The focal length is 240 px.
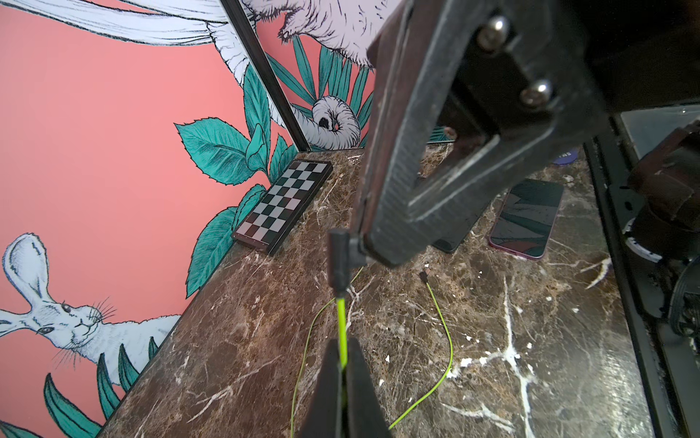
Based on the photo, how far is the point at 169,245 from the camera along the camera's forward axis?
54.4 centimetres

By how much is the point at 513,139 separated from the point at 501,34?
28 millimetres

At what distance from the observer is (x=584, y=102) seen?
0.223ft

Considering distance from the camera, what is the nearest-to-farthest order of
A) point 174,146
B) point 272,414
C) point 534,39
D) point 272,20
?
1. point 534,39
2. point 272,414
3. point 174,146
4. point 272,20

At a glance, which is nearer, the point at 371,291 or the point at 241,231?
the point at 371,291

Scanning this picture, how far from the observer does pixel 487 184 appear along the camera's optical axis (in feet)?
0.24

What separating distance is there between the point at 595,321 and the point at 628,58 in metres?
0.36

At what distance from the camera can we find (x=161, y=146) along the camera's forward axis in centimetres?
52.4

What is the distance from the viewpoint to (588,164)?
0.43m

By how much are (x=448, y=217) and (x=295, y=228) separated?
54.1 centimetres

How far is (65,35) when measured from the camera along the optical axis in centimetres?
39.6

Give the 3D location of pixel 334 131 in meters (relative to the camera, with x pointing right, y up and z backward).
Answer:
(-0.032, 0.246, -0.801)

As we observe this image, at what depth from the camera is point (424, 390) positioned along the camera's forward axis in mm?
308

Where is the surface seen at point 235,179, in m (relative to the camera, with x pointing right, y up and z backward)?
(-0.300, 0.084, -0.679)

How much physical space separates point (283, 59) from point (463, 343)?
2.462 ft

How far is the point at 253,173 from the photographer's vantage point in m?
0.73

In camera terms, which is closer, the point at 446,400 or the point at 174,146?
the point at 446,400

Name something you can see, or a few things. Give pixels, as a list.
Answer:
- yellow-green cord [342,322]
